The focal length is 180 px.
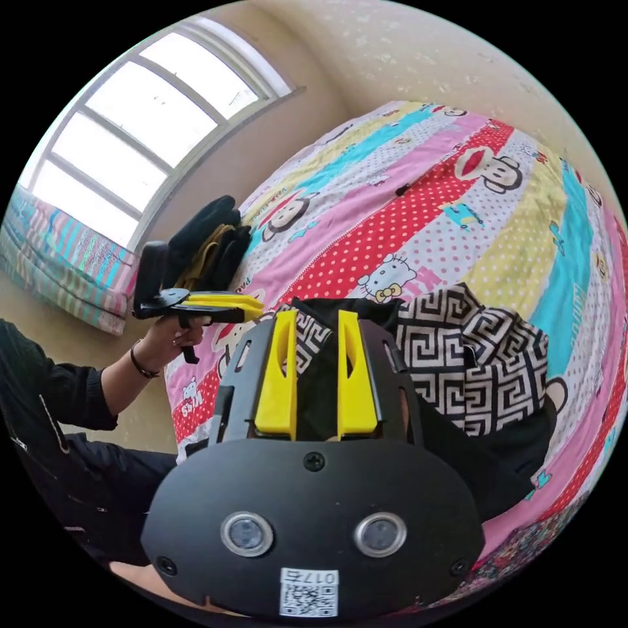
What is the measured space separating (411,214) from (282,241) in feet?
0.918

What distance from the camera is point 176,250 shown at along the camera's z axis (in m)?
0.367

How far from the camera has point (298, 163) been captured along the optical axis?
0.537m

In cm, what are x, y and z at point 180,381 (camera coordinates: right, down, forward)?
(-39.5, 17.4, 43.5)

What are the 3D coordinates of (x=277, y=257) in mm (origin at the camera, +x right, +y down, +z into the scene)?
(-85, -143, 386)

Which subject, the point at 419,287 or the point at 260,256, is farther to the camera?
the point at 260,256

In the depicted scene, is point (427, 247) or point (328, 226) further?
point (328, 226)

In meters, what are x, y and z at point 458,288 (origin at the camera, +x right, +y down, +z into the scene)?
(0.166, -0.038, 0.172)

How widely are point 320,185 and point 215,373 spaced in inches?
21.40

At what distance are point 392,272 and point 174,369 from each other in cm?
63.7

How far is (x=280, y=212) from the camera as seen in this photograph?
1.478ft

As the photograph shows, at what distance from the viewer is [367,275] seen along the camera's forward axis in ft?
0.851

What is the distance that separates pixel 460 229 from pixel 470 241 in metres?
0.026

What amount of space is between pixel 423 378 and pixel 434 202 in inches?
11.77

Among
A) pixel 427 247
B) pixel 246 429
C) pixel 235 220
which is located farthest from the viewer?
pixel 235 220

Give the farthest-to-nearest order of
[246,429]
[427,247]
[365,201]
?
[365,201] → [427,247] → [246,429]

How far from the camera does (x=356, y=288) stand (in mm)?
261

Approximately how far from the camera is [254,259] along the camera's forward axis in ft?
1.418

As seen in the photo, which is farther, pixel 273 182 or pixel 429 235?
pixel 273 182

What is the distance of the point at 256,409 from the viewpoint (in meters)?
0.065

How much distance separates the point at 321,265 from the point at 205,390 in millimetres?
380

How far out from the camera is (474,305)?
0.540 ft

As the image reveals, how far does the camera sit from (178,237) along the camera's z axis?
360 mm
